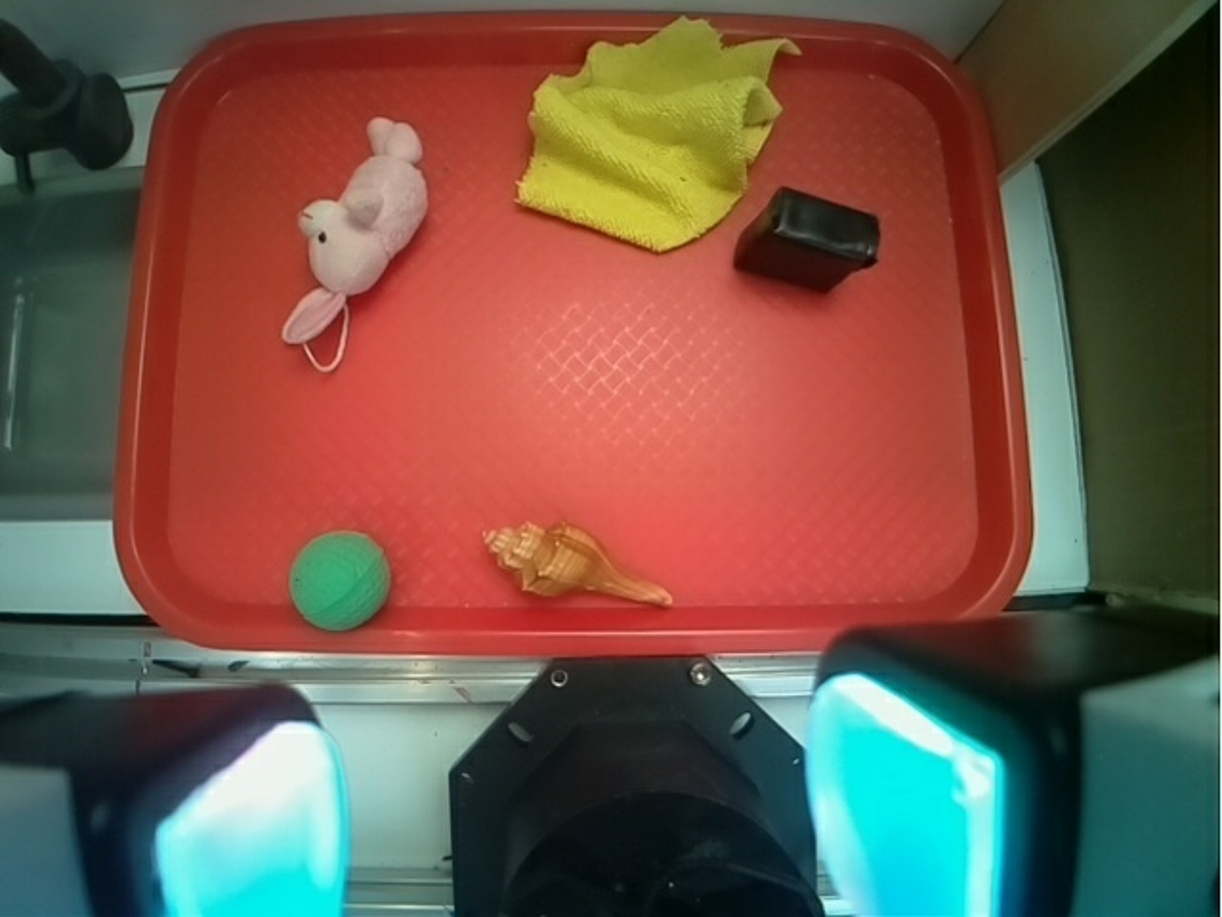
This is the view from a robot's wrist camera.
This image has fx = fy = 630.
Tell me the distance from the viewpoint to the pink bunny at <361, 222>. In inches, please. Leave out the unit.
10.4

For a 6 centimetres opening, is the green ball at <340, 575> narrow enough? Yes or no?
Yes.

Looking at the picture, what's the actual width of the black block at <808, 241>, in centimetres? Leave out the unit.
5.5

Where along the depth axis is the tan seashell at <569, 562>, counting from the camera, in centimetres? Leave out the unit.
25.8

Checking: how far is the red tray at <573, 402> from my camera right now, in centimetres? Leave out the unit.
29.2

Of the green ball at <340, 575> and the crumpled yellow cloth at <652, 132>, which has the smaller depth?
green ball

